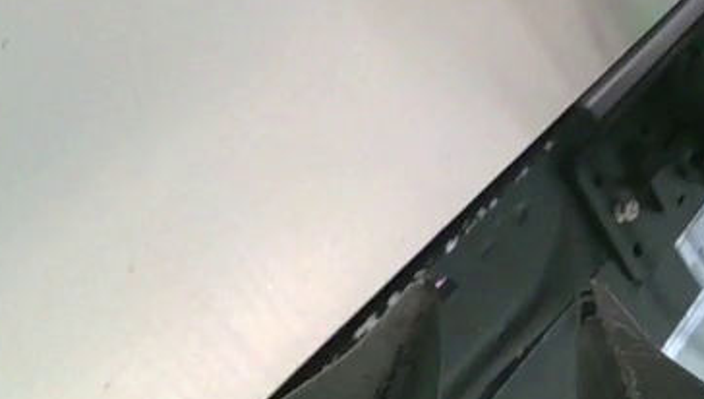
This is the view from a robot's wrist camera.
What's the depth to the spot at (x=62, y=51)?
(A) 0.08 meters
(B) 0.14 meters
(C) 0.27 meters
(C) 0.27 meters
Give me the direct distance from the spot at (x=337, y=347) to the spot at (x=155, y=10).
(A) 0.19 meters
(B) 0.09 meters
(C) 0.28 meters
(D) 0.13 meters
(D) 0.13 meters
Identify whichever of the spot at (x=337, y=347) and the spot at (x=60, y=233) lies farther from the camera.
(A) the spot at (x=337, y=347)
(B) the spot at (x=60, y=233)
(A) the spot at (x=337, y=347)
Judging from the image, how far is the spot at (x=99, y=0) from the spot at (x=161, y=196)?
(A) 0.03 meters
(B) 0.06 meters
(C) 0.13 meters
(B) 0.06 meters
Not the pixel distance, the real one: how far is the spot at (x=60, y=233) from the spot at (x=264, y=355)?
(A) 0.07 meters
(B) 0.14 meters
(A) 0.07 meters
